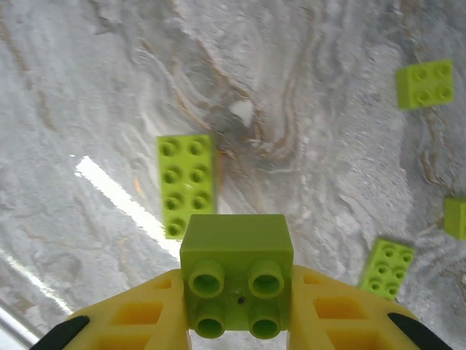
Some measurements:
In the photo, is the lime-green square brick at (237, 257) further right or further left than the green brick at (455, 205)? Format: JSON
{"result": "left"}

To reach where the green brick at (455, 205) sits, must the lime-green square brick at (237, 257) move closer to the camera or farther from the camera? Format: JSON
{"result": "farther"}

Quick check: is the lime-green square brick at (237, 257) less than 0.06 m wide? Format: JSON
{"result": true}

